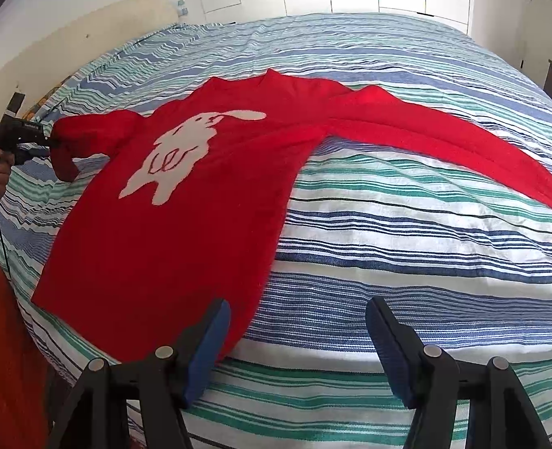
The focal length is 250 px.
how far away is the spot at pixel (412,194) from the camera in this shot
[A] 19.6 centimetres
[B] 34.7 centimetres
A

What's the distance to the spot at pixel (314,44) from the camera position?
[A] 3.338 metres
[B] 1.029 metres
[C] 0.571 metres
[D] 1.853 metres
C

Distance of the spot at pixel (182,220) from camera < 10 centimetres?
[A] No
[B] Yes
A

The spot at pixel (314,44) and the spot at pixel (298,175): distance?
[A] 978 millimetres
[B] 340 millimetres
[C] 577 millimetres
C

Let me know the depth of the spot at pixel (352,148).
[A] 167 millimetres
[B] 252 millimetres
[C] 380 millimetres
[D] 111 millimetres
B

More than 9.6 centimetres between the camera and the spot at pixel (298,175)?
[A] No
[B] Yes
B

